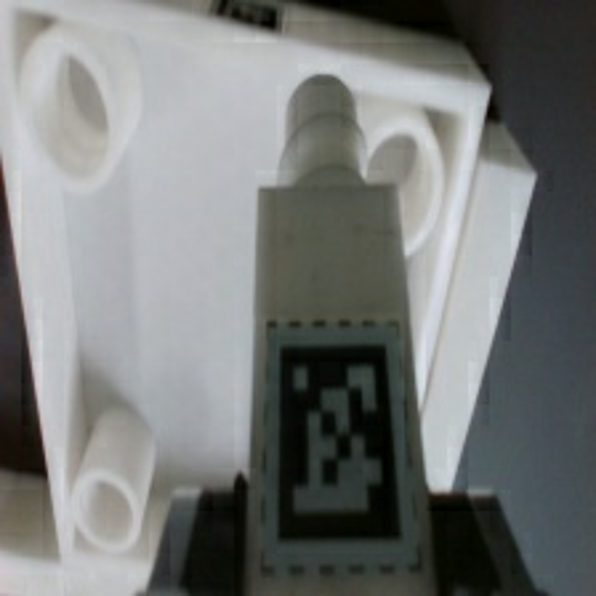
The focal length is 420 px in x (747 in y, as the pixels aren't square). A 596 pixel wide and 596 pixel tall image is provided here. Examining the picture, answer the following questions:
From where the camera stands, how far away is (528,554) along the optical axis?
0.842 feet

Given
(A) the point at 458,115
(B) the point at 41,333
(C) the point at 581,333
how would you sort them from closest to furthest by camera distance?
(A) the point at 458,115 → (B) the point at 41,333 → (C) the point at 581,333

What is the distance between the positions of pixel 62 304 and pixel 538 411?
0.235 meters

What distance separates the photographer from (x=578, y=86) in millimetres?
169

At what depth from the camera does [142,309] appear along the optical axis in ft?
0.658

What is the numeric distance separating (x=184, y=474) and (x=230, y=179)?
4.03 inches

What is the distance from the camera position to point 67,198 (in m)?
0.185

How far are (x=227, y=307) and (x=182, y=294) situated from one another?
2.1 cm

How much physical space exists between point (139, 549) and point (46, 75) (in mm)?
136

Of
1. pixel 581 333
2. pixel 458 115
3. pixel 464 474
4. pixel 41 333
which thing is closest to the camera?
pixel 458 115

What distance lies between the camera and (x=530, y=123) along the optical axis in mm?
173

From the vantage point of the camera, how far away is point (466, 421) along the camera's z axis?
0.185 metres

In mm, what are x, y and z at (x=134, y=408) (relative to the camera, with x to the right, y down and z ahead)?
(-87, 33, 217)

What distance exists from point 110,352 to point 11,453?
69 mm

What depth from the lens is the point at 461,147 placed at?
150 mm

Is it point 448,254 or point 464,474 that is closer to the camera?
point 448,254

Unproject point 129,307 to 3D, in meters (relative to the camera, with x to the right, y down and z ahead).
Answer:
(-0.083, 0.004, 0.201)

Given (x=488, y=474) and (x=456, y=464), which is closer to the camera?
(x=456, y=464)

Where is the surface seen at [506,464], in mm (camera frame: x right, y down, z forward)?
(113, 53, 233)

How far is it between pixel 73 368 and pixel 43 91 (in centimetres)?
8.2

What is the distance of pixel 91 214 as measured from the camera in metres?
0.188

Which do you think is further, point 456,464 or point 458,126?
point 456,464

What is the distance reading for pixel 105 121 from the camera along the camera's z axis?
0.169 meters
